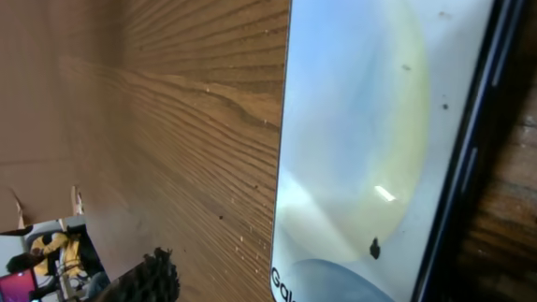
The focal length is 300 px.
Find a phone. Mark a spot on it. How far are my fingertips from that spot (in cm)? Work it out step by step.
Where the fingertips would meet: at (295, 270), depth: about 9.5 cm
Phone: at (374, 132), depth: about 8.5 cm
Ahead = object depth - fingertip depth = 8.5 - 9.5 = -1.0 cm
Right of the fingertips: about 2.2 cm
Down from the fingertips: about -4.2 cm
Total distance = sqrt(ahead^2 + right^2 + down^2) = sqrt((-1.0)^2 + 2.2^2 + (-4.2)^2) = 4.8 cm
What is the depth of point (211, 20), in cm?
15.8
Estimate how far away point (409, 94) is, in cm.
7.6
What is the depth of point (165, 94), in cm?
22.2
